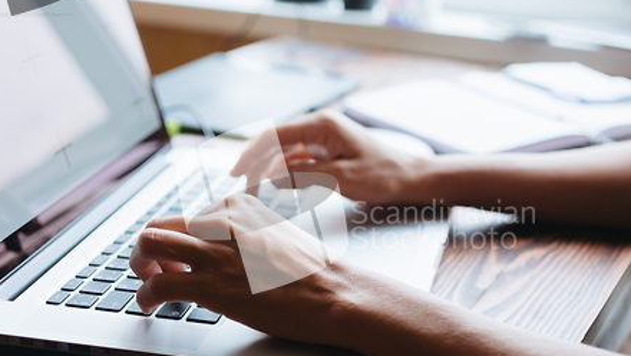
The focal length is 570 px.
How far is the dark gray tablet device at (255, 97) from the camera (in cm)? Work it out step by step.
Opposite edges: (167, 117), (355, 78)
True size ~ 34.4 cm
Size in the image = sqrt((355 - 167)**2 + (117 - 78)**2) = 192 px
Depth = focal length * true size / size in the image = 570 * 34.4 / 192 = 102.1 cm
